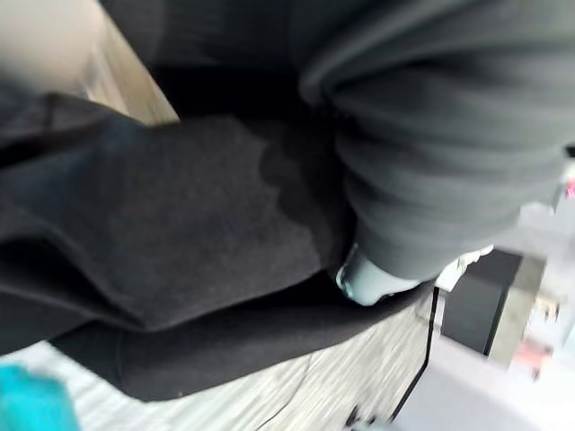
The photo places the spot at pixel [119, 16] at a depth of 0.109 metres.
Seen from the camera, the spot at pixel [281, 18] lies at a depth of 0.092 metres.
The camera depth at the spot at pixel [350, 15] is 0.058 metres.
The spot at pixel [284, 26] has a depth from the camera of 0.092 metres.
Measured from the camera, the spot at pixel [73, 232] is 0.104 metres away.
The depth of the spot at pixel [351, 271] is 0.099 metres.
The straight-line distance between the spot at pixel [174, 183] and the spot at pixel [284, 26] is 0.067 metres.
